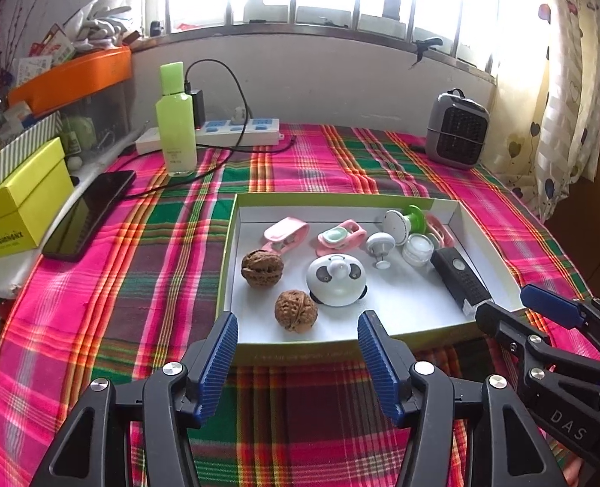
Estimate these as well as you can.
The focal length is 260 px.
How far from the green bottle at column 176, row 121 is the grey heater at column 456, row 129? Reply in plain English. That's roughly 17.3 in.
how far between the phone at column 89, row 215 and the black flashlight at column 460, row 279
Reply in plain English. My estimate is 15.4 in.
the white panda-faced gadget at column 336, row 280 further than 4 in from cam Yes
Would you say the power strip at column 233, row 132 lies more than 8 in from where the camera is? Yes
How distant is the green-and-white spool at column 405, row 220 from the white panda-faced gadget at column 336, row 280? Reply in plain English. ~3.6 in
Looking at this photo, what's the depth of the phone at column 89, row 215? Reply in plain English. 9.4 in or so.
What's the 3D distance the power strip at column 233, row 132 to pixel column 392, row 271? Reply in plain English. Approximately 12.8 in.
